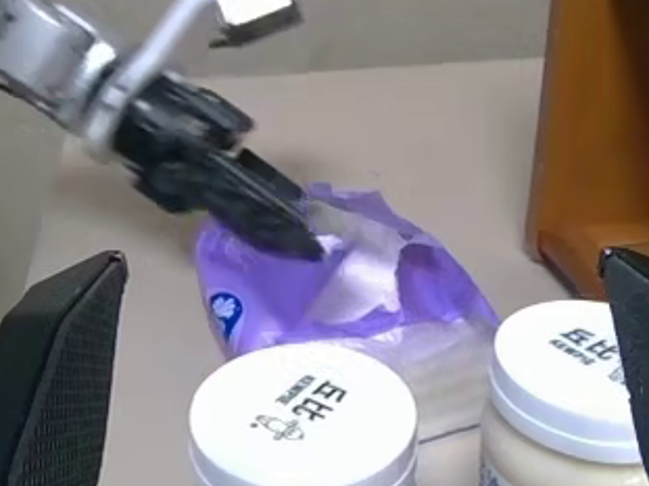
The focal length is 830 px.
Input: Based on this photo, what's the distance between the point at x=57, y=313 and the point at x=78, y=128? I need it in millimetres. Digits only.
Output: 338
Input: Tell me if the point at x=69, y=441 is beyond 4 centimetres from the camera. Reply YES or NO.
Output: YES.
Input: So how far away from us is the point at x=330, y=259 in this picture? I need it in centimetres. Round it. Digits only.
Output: 32
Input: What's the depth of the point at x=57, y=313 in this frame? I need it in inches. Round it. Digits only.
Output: 3
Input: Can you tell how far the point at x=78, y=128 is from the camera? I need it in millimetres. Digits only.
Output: 405
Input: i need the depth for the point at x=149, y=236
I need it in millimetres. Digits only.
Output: 482
